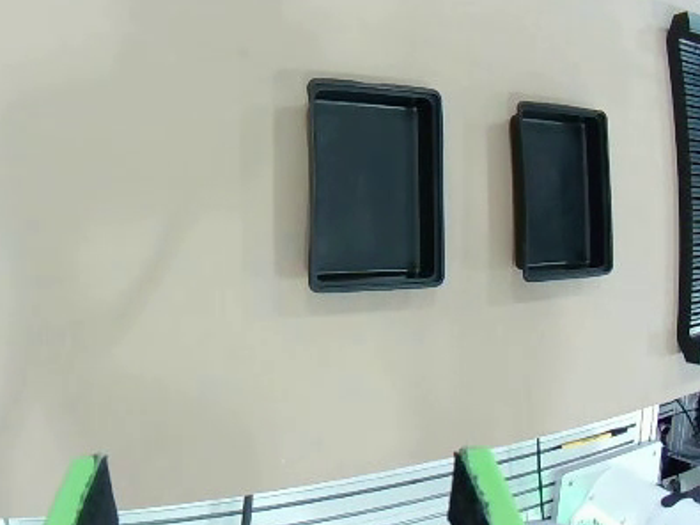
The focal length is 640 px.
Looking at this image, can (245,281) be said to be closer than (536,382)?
Yes

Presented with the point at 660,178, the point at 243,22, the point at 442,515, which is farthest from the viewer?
the point at 442,515

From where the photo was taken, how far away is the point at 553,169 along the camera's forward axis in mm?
704

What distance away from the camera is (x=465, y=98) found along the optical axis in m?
0.649

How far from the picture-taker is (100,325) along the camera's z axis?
512 millimetres

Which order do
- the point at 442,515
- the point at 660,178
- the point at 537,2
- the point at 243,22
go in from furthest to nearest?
the point at 442,515 > the point at 660,178 > the point at 537,2 > the point at 243,22

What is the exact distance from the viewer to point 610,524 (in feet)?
2.890

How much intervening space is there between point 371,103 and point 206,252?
0.213 metres

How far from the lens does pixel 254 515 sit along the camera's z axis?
734 millimetres

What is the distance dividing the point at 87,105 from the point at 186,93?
0.087 metres

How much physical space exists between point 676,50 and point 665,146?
13.7 centimetres

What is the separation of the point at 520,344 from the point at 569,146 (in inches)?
9.30

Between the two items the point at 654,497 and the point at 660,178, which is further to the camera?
the point at 654,497

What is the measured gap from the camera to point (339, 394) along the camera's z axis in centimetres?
60.9

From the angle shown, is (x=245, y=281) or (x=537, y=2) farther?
(x=537, y=2)

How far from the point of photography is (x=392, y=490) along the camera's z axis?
0.804 metres

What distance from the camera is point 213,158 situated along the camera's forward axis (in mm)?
545

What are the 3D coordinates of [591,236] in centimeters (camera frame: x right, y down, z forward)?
(28.7, -3.1, 72.4)

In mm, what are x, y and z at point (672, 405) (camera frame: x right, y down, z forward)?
(1110, 476, 1958)

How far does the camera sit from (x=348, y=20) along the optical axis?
59.0cm

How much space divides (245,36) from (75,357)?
32.2 cm

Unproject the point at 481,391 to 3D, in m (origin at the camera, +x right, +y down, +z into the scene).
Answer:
(0.145, 0.139, 0.679)

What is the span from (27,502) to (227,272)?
0.918 feet
